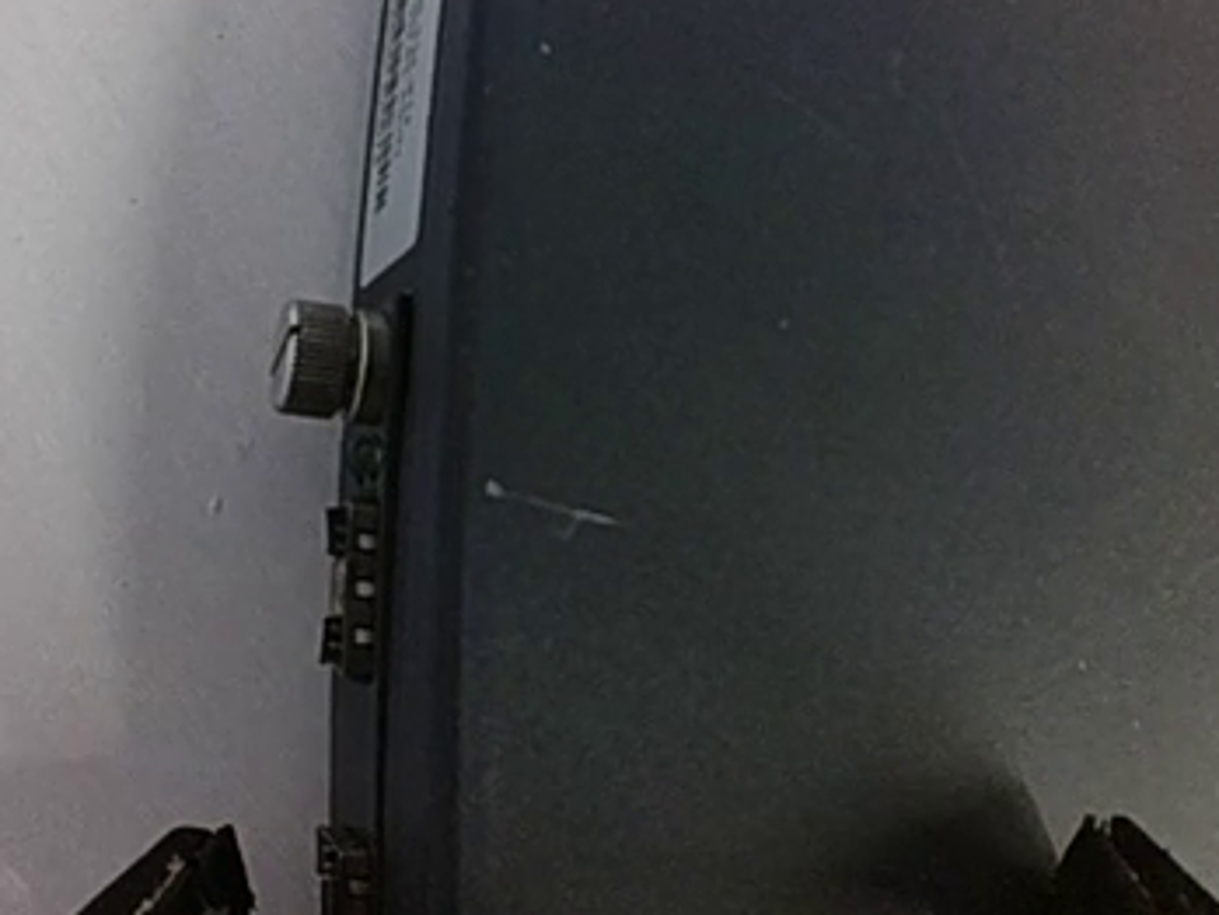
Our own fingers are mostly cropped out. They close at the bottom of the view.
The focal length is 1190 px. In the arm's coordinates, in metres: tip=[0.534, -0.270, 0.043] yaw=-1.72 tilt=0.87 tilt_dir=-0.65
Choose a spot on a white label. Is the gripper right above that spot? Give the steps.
White label: pixel (417, 99)
Spot straight below the gripper: (648, 906)
Error right in the picture ≈ -0.025 m
Error up in the picture ≈ 0.066 m
Picture right, in the arm's axes = (cos(yaw), sin(yaw)) = (cos(-1.72), sin(-1.72)) = (-0.149, -0.989)
Picture up, in the arm's axes = (-sin(yaw), cos(yaw)) = (0.989, -0.149)
Move = error right * picture right + error up * picture up = -0.025 * (-0.149, -0.989) + 0.066 * (0.989, -0.149) = (0.069, 0.015) m
Target = tip + move = (0.534, -0.270) + (0.069, 0.015) = (0.603, -0.255) m
Distance to move = sqrt(0.069^2 + 0.015^2) = 0.071 m
Lined up (within 0.02 m)? 0.071 >= 0.02, so no
